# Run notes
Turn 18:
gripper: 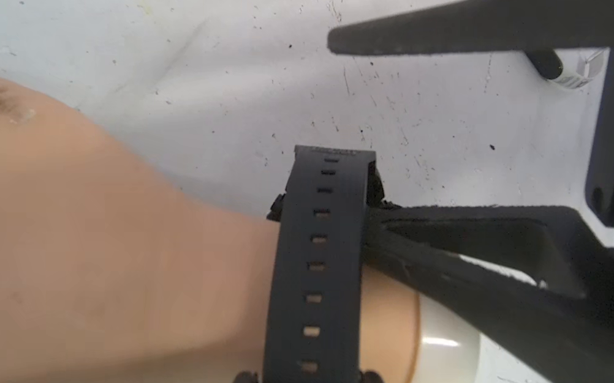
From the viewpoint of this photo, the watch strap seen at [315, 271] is 4 in away.
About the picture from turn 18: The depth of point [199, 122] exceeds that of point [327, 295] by 3 in.
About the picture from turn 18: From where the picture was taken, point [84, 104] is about 7 in away.
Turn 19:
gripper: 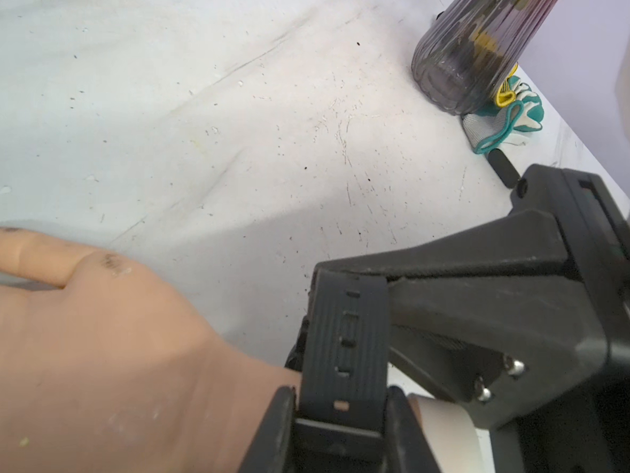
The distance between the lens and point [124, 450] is 4 in.
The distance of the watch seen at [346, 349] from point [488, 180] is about 13 in.
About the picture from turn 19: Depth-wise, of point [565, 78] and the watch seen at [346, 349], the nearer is the watch seen at [346, 349].
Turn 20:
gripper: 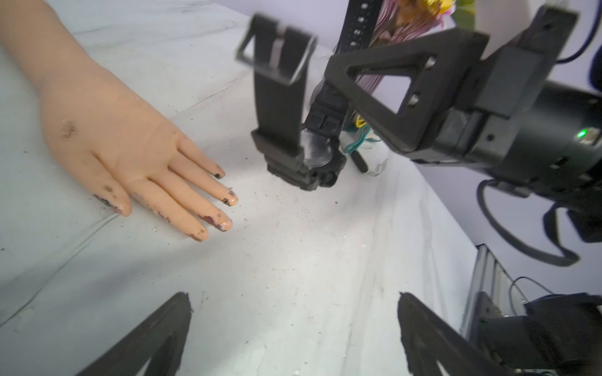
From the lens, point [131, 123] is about 7 in away.
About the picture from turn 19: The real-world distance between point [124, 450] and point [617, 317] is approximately 5 in.
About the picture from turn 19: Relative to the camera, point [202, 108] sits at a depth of 10 in.
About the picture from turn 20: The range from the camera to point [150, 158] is 7 in.
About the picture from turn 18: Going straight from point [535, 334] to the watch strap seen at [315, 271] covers 2 in.
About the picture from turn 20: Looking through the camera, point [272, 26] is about 3 in away.
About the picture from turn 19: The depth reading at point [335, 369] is 4 in.
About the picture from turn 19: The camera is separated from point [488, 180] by 14 in.
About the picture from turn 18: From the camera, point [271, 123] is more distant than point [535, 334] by 4 in.
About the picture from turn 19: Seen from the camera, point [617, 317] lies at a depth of 4 in.
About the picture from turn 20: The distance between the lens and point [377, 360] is 9 in.
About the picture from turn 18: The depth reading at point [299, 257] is 4 in.
